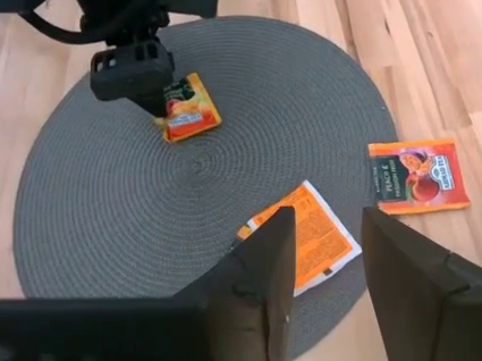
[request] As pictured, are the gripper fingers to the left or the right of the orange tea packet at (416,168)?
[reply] Left
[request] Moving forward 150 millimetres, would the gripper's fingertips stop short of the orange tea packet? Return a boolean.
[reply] True
